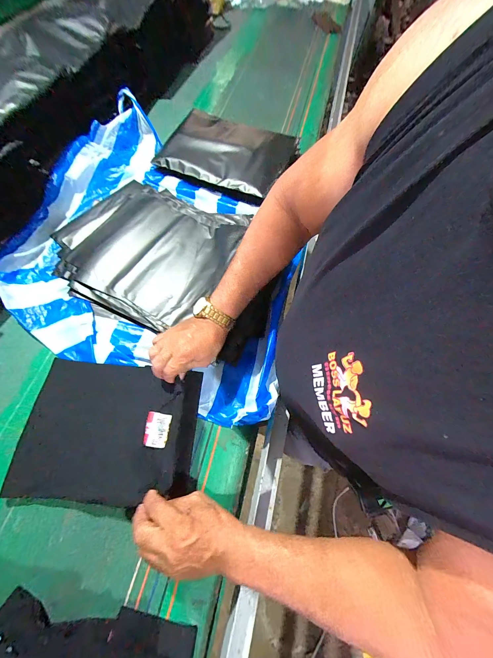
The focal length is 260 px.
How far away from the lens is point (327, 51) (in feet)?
3.71

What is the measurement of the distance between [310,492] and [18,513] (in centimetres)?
112.1

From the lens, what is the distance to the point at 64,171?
584 mm

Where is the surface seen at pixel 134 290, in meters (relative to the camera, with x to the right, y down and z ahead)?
(-0.231, -0.080, 0.528)

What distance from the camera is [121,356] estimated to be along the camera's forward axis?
49.2 cm

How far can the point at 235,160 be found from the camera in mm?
668

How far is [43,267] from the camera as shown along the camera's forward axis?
55.6cm

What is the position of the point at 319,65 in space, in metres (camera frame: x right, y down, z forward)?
(0.309, -1.114, 1.084)

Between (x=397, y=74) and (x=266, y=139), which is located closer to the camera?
(x=397, y=74)

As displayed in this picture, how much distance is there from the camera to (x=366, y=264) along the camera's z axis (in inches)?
8.67

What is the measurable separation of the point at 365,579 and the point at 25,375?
23.75 inches

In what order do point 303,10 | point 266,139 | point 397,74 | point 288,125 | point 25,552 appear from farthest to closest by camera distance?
point 303,10 > point 288,125 > point 266,139 > point 25,552 > point 397,74

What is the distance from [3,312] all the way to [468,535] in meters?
0.72

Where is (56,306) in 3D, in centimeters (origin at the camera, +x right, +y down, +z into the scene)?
(-38.8, -4.6, 52.2)

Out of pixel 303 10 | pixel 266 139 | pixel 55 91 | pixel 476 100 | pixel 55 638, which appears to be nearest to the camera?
pixel 476 100

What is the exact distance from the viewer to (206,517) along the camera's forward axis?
32.4 cm

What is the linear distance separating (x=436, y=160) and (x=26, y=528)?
25.52 inches

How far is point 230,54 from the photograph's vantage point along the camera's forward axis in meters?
1.06

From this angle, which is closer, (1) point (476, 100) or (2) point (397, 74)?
(1) point (476, 100)

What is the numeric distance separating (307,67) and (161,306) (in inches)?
47.50

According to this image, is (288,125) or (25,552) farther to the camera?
(288,125)

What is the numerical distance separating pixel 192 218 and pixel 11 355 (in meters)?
0.47

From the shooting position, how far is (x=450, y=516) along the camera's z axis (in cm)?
17.5
